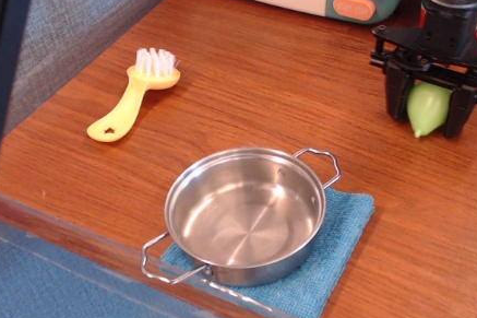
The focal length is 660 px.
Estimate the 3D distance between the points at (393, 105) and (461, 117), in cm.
5.2
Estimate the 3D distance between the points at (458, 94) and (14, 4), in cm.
35.2
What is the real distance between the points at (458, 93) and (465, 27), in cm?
4.8
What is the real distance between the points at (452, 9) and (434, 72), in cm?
6.2
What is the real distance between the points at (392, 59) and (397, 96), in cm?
2.9
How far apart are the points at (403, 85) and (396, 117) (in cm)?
2.9
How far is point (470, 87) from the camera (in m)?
0.453
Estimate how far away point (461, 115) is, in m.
0.470
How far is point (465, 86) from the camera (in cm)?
45.4
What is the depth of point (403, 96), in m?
0.494
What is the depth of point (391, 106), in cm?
49.5
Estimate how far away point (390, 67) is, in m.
0.472
